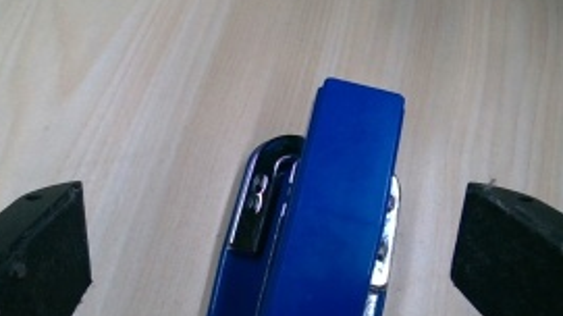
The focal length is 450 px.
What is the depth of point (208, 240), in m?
0.164
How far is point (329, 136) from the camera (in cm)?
11.9
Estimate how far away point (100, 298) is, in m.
0.156
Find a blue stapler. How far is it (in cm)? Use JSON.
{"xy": [296, 302], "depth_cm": 10.9}
